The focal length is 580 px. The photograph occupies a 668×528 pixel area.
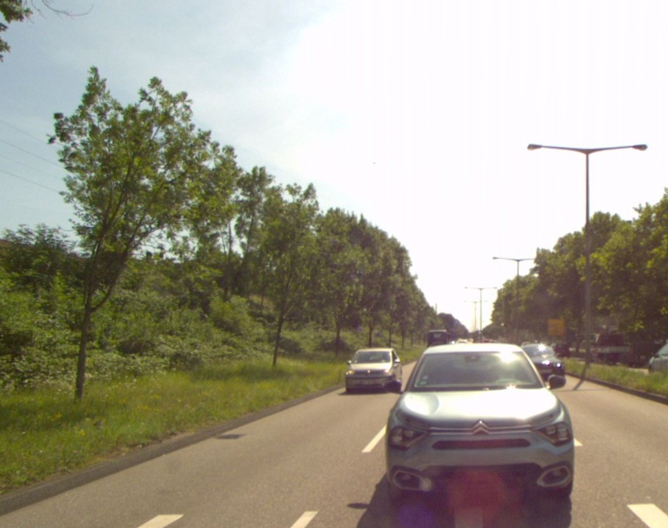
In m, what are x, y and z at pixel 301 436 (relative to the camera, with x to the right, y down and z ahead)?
(-0.54, 3.25, 10.99)

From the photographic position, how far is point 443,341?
66133 millimetres

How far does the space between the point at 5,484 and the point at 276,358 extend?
844 inches

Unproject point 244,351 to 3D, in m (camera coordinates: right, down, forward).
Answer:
(-4.07, 4.38, 29.67)

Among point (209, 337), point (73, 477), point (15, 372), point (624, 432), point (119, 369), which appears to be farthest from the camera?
point (209, 337)

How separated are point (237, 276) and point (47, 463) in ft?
109

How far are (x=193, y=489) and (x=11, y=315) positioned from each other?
41.9ft

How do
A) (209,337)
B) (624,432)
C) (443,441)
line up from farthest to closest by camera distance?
(209,337), (624,432), (443,441)

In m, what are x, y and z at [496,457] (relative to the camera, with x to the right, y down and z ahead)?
(1.36, 1.59, 4.51)

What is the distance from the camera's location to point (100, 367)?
19.0 m

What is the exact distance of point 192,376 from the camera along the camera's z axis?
22.2 m

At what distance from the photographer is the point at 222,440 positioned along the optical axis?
10991mm

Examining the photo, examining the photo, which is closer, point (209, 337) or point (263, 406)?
point (263, 406)

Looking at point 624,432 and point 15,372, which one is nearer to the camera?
point 624,432

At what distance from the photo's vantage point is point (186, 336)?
26.4m

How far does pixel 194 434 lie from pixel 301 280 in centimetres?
1898

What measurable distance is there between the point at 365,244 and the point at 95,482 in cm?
3428

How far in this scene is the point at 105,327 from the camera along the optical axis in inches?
817

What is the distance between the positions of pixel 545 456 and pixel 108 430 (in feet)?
27.1

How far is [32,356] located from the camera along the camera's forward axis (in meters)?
16.6

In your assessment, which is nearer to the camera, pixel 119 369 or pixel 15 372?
pixel 15 372

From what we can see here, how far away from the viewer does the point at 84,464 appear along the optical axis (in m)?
8.10

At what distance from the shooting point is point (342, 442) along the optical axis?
1001 centimetres
